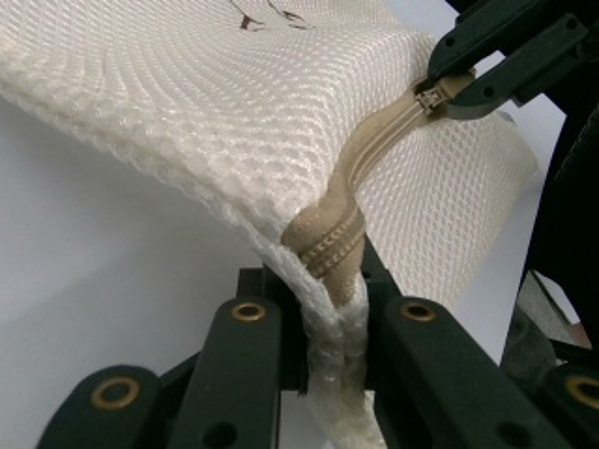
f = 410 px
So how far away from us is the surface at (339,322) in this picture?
74 millimetres
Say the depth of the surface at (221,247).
110 millimetres
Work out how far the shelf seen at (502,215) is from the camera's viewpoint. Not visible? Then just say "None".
None
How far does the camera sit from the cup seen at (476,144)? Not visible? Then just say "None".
None
